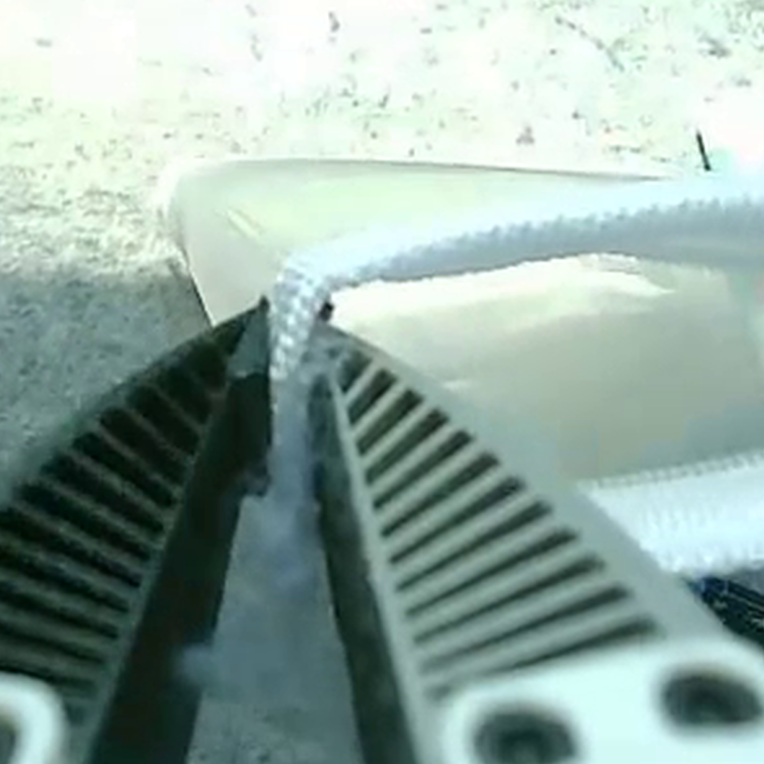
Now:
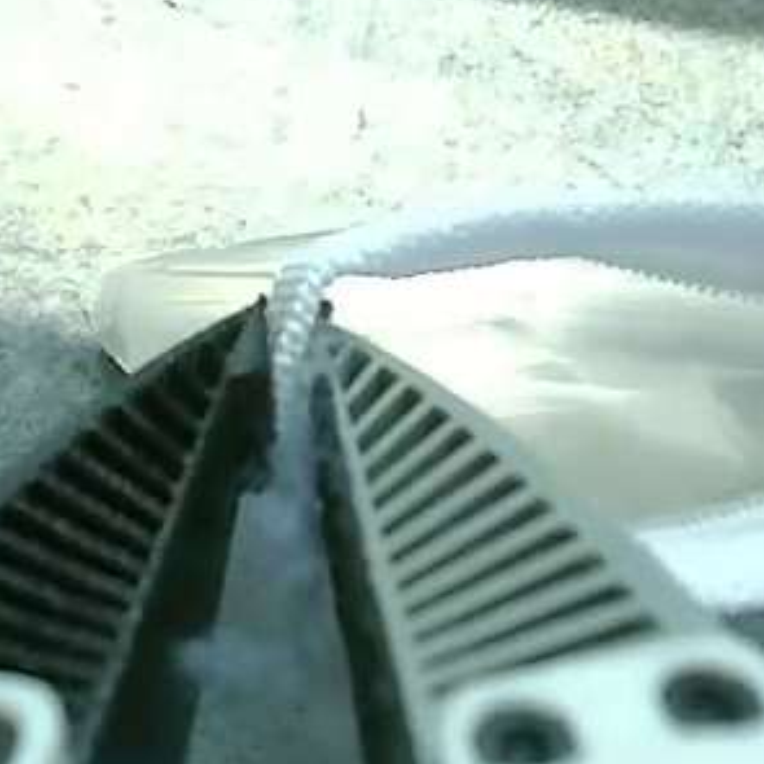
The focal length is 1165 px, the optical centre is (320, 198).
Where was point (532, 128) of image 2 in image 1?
[505, 0]
